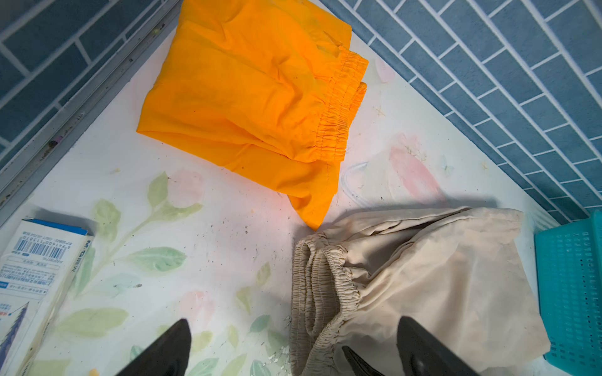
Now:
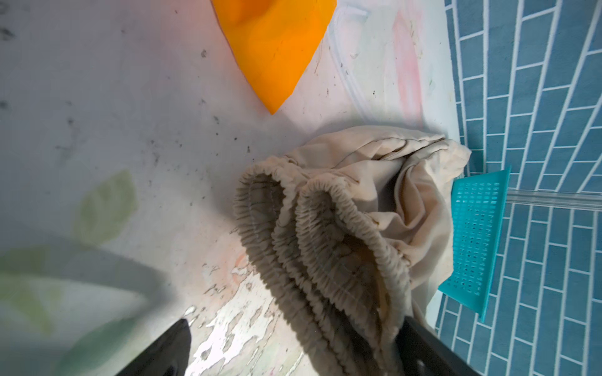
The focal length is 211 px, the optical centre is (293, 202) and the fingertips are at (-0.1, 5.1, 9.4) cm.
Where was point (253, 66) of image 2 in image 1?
[305, 218]
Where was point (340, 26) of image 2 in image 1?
[348, 178]
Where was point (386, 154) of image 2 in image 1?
[381, 230]
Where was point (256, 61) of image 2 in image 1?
[306, 216]
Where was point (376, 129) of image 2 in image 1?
[380, 215]
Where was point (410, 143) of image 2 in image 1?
[405, 222]
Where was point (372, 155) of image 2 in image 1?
[370, 234]
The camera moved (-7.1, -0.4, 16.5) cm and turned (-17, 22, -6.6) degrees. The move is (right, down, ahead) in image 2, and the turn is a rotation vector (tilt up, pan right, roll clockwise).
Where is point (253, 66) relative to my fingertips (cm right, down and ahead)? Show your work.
In image 1: (305, 218)
Lens distortion: small, but non-square pixels can throw off triangulation
Depth by eye ≈ 10.7 cm
Right of the camera ≈ -2.1 cm
Down from the camera ≈ -6.4 cm
From the fingertips = (right, down, depth) - fingertips = (-2.1, -6.4, 10.7) - (-0.1, 5.1, 9.4) = (-2.0, -11.5, 1.3) cm
Between the fingers? no
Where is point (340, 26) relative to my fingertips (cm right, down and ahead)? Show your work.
In image 1: (348, 178)
Lens distortion: small, but non-square pixels can throw off triangulation
Depth by eye ≈ 16.9 cm
Right of the camera ≈ 3.7 cm
Down from the camera ≈ -13.2 cm
From the fingertips = (right, down, depth) - fingertips = (3.7, -13.2, 16.9) - (-0.1, 5.1, 9.4) = (3.8, -18.3, 7.5) cm
Between the fingers? no
